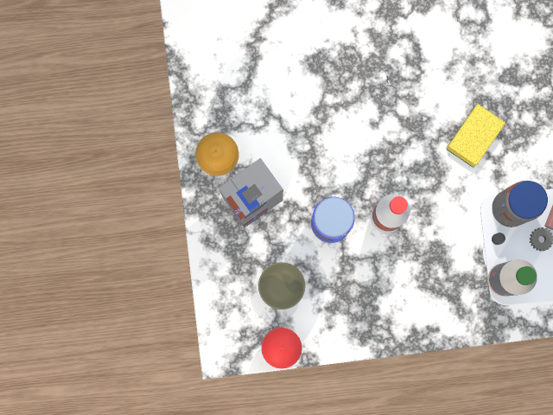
(1) Is the point at (x=89, y=393) nearer to the camera than the bottle near (x=512, y=277), or the other way round?
A) the point at (x=89, y=393)
B) the bottle near (x=512, y=277)
Solution: B)
(2) How far is the box near (x=251, y=193) from me, looking through this camera?
A) 1.90 meters
B) 0.89 meters
C) 0.19 meters
D) 0.42 meters
Solution: A)
(3) In this picture, how far from the camera is the sponge near (x=475, y=136)?
A) 0.47 meters
B) 1.25 meters
C) 0.76 meters
D) 2.05 meters
Solution: D)
